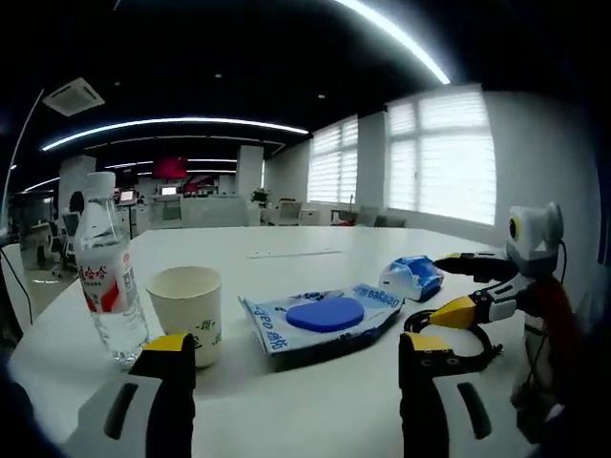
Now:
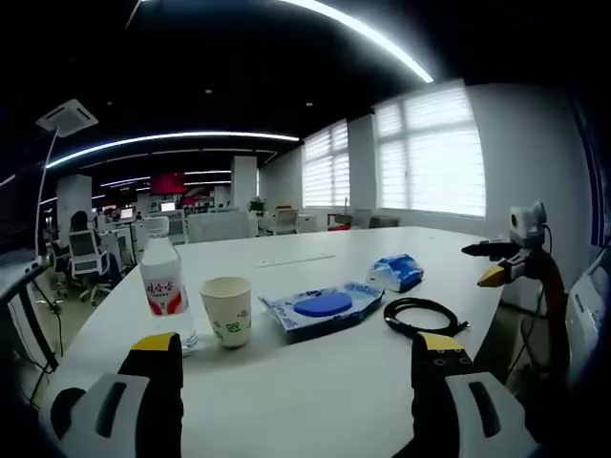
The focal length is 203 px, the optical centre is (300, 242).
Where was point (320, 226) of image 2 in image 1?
[324, 221]
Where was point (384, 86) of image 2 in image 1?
[398, 83]
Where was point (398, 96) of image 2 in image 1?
[412, 96]
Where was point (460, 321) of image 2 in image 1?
[494, 343]
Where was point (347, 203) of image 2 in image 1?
[352, 201]
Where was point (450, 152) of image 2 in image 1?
[462, 156]
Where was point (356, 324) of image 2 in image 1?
[369, 346]
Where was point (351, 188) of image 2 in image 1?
[358, 185]
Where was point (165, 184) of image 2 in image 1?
[167, 169]
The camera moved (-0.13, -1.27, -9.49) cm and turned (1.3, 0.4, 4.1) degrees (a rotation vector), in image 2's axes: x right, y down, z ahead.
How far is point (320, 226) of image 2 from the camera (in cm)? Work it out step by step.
Same point in image 1: (324, 221)
Lens distortion: small
Without the rotation = (324, 221) rotated by (-1.3, -0.4, -4.1) degrees = (321, 224)
Disparity in y = 224 - 226 = -2 px, too small to triangulate
Estimated depth ≈ 410.9 cm
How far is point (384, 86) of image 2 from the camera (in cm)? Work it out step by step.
Same point in image 1: (398, 83)
Lens distortion: too large to triangulate
Estimated depth ≈ 223.9 cm
